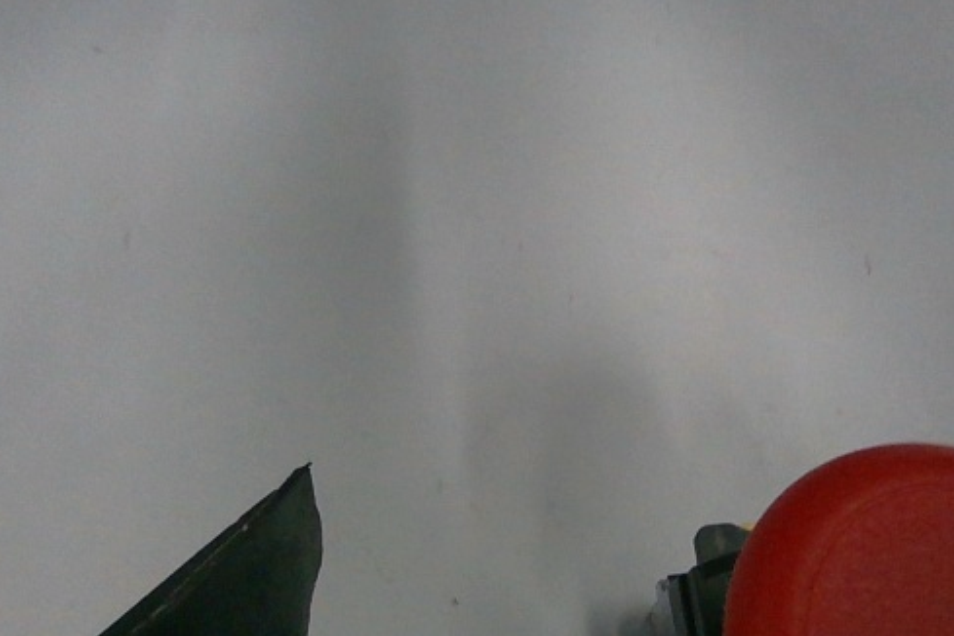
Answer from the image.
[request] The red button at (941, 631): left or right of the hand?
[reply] For the red button at (941, 631), it's right.
